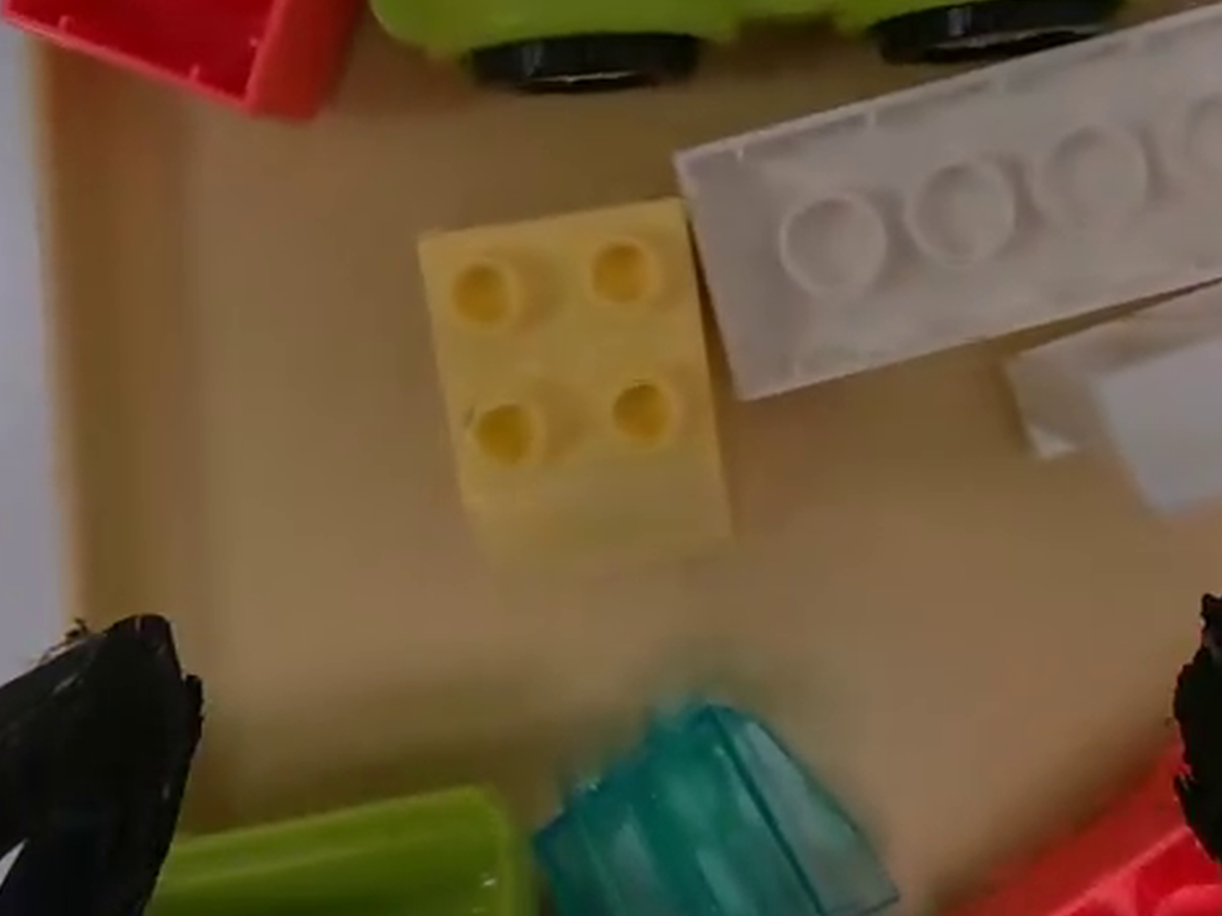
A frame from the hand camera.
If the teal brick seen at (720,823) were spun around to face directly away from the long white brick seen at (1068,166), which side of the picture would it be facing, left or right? left
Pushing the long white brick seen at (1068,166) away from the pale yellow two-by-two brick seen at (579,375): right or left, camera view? right
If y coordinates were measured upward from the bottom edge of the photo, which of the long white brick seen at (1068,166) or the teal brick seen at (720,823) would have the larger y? the long white brick
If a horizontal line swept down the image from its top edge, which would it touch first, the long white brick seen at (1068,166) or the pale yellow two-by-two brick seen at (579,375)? the long white brick
